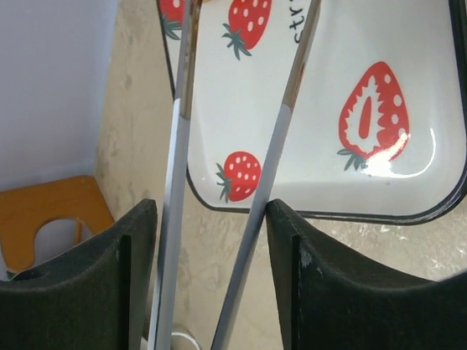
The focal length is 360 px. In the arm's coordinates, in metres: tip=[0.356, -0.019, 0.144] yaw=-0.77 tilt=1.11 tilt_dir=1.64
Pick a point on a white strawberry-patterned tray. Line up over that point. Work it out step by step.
White strawberry-patterned tray: pixel (380, 159)
Going straight down, the gripper lands at: (211, 206)
Offset right in the image ≈ -0.003 m
Offset up in the image ≈ 0.004 m
Image right, in the arm's axes = (cos(yaw), sin(yaw)) = (cos(-0.77), sin(-0.77)) = (0.718, -0.696)
Image up, in the arm's axes = (-sin(yaw), cos(yaw)) = (0.696, 0.718)
Move = offset right × image right + offset up × image up = -0.003 × (0.718, -0.696) + 0.004 × (0.696, 0.718) = (0.001, 0.005) m
Target = tip + move = (0.356, -0.019) + (0.001, 0.005) = (0.357, -0.014) m
Distance to move = √(0.001² + 0.005²) = 0.005 m
Lined up before the move (within 0.02 m)? 0.005 < 0.02, so yes
